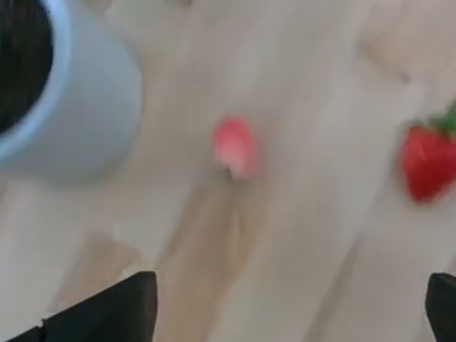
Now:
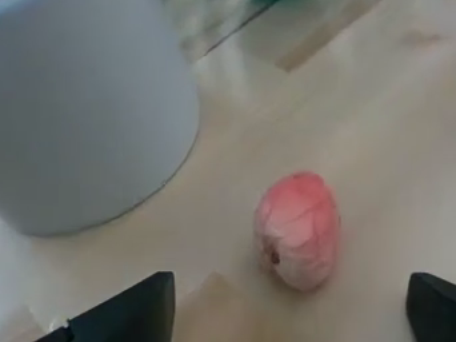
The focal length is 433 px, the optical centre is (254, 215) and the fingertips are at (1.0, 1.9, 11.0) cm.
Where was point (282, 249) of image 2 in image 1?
[232, 169]
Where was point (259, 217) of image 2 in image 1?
[213, 153]
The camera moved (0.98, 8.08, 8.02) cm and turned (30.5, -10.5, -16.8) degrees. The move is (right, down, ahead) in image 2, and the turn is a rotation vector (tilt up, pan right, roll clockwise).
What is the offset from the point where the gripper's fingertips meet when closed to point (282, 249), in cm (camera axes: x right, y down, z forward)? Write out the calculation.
Match in image 1: (232, 169)
Lens distortion: small
Corrected for the turn = (232, 169) rotated by (-30.5, 10.5, 16.8) degrees = (293, 417)
Disparity in y = 417 - 249 = 168 px
Pixels from centre = 417 - 215 = 202 px
Depth = (focal length * move down - pixels from centre * move ahead) / disparity = (433 * 8.08 - 202 * 8.02) / 168 = (3498.64 - 1620.04) / 168 = 1878.6 / 168 = 11.2 cm
Right of the camera = (x - centre x) * depth / focal length = (282 - 254) * 11.2 / 433 = 0.7 cm
Down from the camera = (y - centre y) * depth / focal length = (249 - 215) * 11.2 / 433 = 0.9 cm
Offset = (right, down, depth) - fingertips = (0.7, 0.9, 11.2) - (1.0, 1.9, 11.0) = (-0.3, -1.0, 0.2) cm
Is that point where the fingertips would close? maybe
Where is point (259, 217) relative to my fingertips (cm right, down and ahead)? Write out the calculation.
Match in image 1: (213, 153)
Lens distortion: small
Corrected for the turn = (213, 153) rotated by (-30.5, 10.5, 16.8) degrees = (278, 392)
Disparity in y = 392 - 217 = 175 px
Pixels from centre = 392 - 215 = 177 px
Depth = (focal length * move down - pixels from centre * move ahead) / disparity = (433 * 8.08 - 177 * 8.02) / 175 = (3498.64 - 1419.54) / 175 = 2079.1 / 175 = 11.9 cm
Right of the camera = (x - centre x) * depth / focal length = (259 - 254) * 11.9 / 433 = 0.1 cm
Down from the camera = (y - centre y) * depth / focal length = (217 - 215) * 11.9 / 433 = 0.1 cm
Offset = (right, down, depth) - fingertips = (0.1, 0.1, 11.9) - (1.0, 1.9, 11.0) = (-0.9, -1.8, 0.9) cm
Is that point where the fingertips would close? no
